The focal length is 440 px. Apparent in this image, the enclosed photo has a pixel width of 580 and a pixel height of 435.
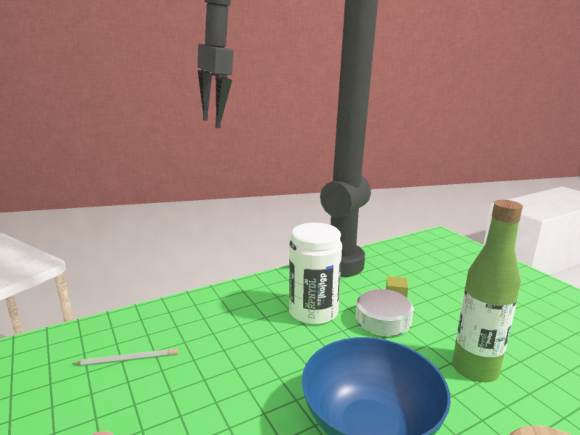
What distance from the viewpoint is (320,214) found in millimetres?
2916

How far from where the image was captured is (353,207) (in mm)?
762

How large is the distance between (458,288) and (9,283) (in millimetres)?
1128

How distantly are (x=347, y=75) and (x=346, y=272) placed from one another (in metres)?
0.342

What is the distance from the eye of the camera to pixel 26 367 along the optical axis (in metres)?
0.585

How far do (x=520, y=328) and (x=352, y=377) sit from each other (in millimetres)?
300

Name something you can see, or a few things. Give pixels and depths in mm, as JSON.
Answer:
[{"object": "bottle", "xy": [489, 299], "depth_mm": 520}, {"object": "pencil", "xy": [127, 357], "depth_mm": 594}, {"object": "bowl", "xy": [374, 389], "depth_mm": 539}, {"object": "can", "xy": [384, 312], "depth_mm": 644}]

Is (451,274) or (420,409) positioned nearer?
(420,409)

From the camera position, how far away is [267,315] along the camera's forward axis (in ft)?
2.284

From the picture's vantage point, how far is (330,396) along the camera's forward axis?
52.1cm

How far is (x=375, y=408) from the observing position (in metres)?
0.517

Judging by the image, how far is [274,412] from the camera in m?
0.516

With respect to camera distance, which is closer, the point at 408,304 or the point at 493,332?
the point at 493,332

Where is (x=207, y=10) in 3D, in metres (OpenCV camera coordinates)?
(-0.158, -0.399, 0.851)

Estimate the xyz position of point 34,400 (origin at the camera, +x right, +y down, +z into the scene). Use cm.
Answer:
(-30.7, 22.0, 53.1)

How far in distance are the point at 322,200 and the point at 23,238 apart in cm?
239.1

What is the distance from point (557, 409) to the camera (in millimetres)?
521

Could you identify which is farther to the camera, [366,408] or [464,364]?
[464,364]
